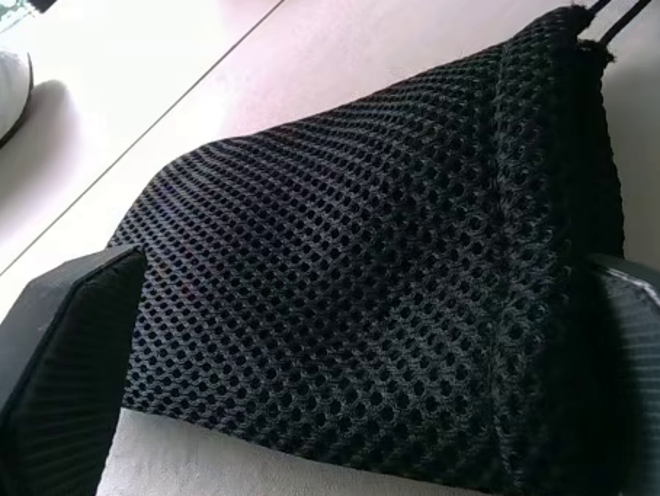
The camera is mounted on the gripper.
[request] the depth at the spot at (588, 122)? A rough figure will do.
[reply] The spot at (588, 122) appears at a camera distance of 11 cm.
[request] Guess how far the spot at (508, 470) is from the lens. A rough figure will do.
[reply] From the viewpoint of this photo, the spot at (508, 470) is 8 cm away.
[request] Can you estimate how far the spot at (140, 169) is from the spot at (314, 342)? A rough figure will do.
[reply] The distance from the spot at (314, 342) to the spot at (140, 169) is 15 cm.
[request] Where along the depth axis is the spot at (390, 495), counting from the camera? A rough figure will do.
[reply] Measured from the camera, the spot at (390, 495) is 10 cm away.
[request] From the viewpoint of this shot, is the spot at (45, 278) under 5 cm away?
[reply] no
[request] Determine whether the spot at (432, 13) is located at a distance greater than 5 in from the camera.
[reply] yes
